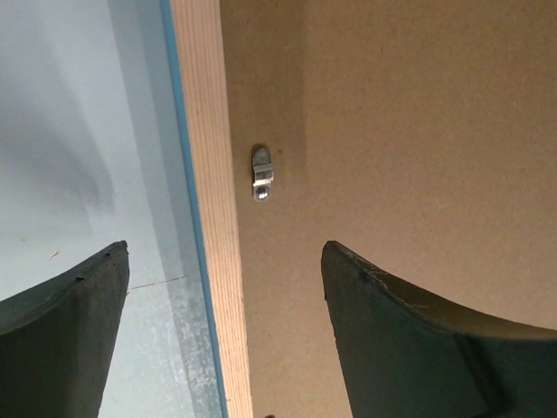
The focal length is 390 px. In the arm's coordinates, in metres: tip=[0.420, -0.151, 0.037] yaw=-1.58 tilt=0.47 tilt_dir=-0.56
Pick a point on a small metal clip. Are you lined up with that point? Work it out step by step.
Small metal clip: at (260, 156)
Going straight down, the gripper lands at: (213, 229)
Gap right in the picture ≈ 0.022 m
Gap up in the picture ≈ 0.029 m
Picture right, in the arm's axes = (cos(yaw), sin(yaw)) = (cos(-1.58), sin(-1.58)) = (-0.009, -1.000)
Picture up, in the arm's axes = (-sin(yaw), cos(yaw)) = (1.000, -0.009)
Move = gap right × picture right + gap up × picture up = 0.022 × (-0.009, -1.000) + 0.029 × (1.000, -0.009) = (0.029, -0.022) m
New position = tip + move = (0.420, -0.151) + (0.029, -0.022) = (0.449, -0.173) m
Distance to move = √(0.029² + (-0.022)²) = 0.036 m
Lined up (within 0.02 m)? 0.036 ≥ 0.02, so no
